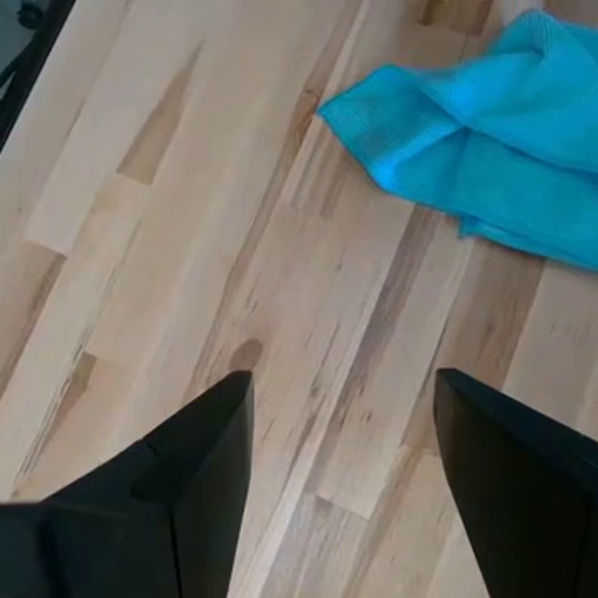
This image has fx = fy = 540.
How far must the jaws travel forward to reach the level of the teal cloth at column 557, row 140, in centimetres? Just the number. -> 23.7
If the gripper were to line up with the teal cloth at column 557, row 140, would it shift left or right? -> right
